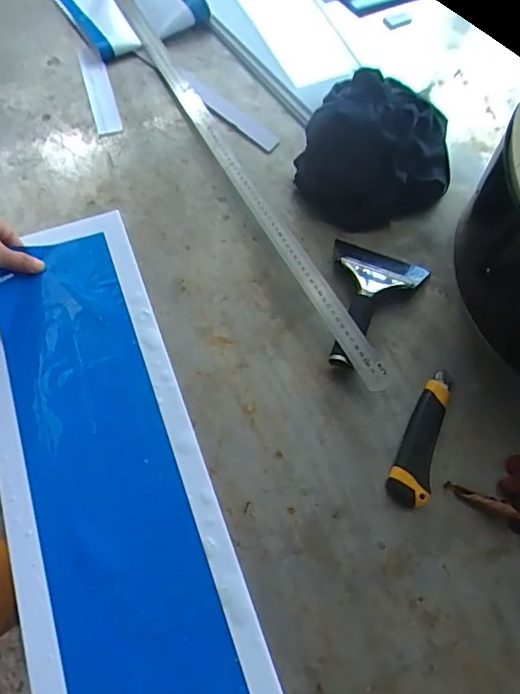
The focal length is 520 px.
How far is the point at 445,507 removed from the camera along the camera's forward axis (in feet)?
1.721

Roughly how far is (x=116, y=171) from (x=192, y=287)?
0.226m

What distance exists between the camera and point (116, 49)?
2.712 feet

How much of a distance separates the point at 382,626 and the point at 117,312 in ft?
1.403

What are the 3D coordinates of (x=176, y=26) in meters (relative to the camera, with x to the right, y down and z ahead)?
(-0.142, -0.542, 0.881)

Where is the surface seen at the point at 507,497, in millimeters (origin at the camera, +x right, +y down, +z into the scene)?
(250, 152, 525)

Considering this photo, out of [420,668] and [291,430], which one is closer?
[420,668]

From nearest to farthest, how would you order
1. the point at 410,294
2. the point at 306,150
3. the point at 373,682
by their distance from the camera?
1. the point at 373,682
2. the point at 410,294
3. the point at 306,150

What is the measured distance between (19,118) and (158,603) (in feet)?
2.225

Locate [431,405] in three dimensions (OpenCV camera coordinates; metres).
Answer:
(0.186, 0.063, 0.565)

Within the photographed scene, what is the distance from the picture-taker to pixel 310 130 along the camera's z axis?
698 millimetres

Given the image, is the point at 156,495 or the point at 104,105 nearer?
the point at 156,495

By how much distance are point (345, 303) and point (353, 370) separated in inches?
3.27

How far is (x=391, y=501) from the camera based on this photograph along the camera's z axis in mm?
526

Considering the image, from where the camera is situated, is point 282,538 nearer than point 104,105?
Yes

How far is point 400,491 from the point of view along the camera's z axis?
0.528 m

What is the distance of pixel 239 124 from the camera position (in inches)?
30.61

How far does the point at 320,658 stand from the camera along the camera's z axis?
0.461 meters

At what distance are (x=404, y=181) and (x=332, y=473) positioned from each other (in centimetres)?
39.2

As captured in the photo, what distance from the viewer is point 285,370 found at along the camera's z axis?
0.593m

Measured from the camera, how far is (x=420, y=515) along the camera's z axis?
1.705 ft

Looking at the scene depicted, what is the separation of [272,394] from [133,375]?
0.507 ft

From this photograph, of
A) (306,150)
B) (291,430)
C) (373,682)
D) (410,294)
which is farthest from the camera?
(306,150)
